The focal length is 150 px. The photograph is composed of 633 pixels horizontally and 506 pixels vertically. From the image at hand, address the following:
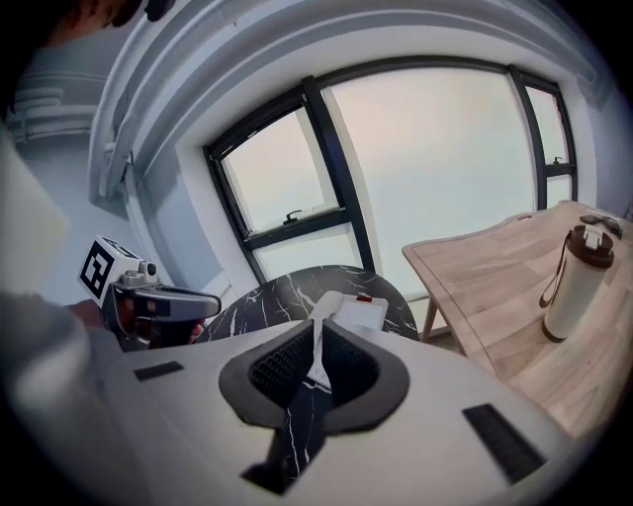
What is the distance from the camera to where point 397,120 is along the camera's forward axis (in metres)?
0.671

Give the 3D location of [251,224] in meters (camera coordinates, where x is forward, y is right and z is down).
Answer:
(1.184, -0.540, -0.204)

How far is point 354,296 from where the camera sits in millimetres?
350

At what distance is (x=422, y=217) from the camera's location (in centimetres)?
85.8

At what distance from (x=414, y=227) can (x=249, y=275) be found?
51.08 inches

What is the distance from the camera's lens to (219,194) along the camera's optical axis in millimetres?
1025

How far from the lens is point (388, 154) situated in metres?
0.772

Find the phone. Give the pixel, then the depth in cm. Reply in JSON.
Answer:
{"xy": [356, 312], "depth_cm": 31.2}

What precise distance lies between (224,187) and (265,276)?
834 millimetres

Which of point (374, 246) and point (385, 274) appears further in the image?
point (385, 274)

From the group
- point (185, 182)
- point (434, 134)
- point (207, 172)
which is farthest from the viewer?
point (207, 172)

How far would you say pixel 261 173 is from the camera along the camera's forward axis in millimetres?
999

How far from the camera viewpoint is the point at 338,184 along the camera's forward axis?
828 mm

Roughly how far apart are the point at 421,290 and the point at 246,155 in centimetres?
172.3

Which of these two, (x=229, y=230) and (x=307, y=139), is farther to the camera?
(x=229, y=230)

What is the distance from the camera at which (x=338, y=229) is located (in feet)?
3.248

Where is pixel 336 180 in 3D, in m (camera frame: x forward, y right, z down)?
(0.827, 0.118, -0.403)

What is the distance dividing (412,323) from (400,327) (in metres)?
0.031
